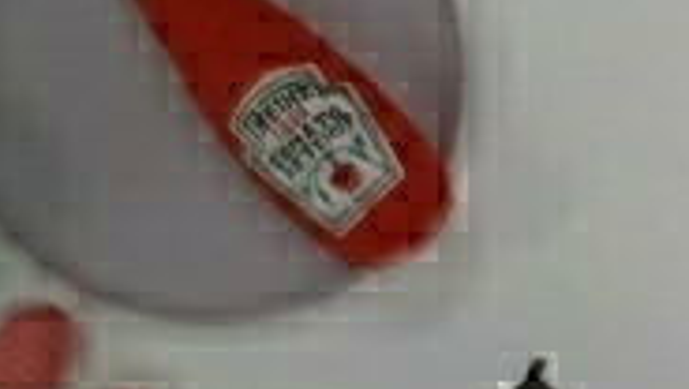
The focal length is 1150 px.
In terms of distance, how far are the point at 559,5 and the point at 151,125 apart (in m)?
0.203

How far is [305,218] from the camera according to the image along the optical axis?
52.4 centimetres

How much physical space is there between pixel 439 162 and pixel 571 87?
83mm

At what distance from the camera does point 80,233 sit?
57.0 cm

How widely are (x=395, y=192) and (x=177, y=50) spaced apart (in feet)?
0.384

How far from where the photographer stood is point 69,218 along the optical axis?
0.570 metres

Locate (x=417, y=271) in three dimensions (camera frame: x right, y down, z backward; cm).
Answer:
(3.4, 3.7, -55.3)

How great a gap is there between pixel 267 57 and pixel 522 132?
127mm

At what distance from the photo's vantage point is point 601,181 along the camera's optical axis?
0.546 metres

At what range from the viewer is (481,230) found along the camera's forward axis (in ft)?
1.810

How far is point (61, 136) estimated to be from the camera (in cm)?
56.9

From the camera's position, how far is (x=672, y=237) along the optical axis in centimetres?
54.3

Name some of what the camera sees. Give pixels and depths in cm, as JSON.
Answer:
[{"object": "round grey-mauve plate", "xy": [46, 177], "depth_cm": 57.1}]

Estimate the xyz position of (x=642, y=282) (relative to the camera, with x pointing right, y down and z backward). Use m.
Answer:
(0.142, 0.042, -0.543)

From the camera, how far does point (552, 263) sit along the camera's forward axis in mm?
547
